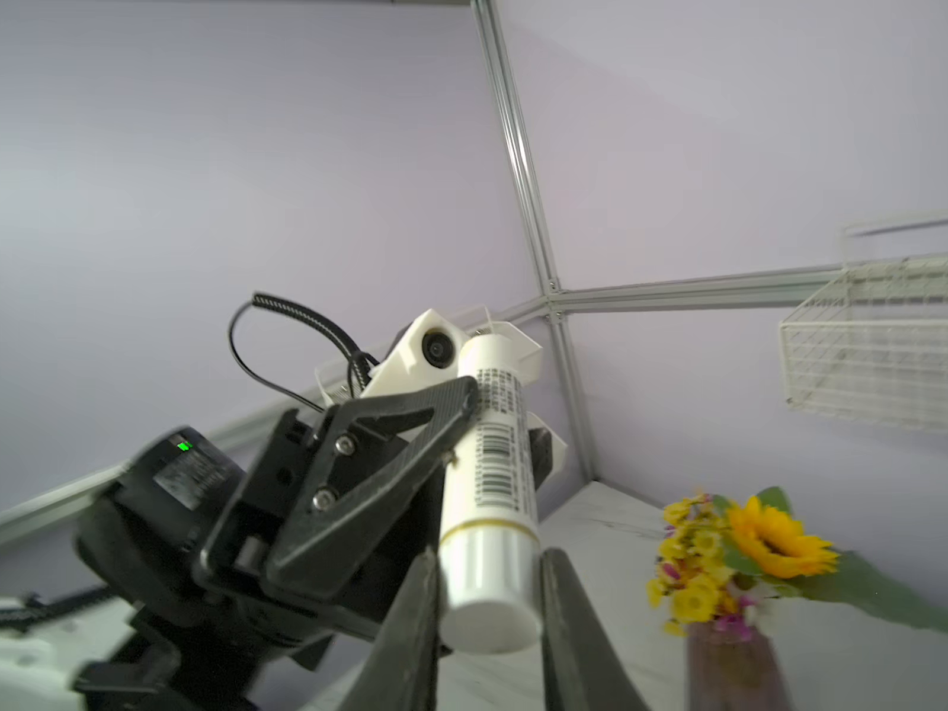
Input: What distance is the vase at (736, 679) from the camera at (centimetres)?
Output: It's roughly 34.9 centimetres from the lens.
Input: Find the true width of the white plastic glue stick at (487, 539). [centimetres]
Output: Probably around 2.3 centimetres.
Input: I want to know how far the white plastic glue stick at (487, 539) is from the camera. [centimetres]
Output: Maybe 8.6 centimetres.
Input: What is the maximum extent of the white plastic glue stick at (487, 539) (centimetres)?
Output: Estimated 9.3 centimetres.
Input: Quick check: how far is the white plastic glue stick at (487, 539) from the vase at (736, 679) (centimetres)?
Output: The distance is about 41.4 centimetres.
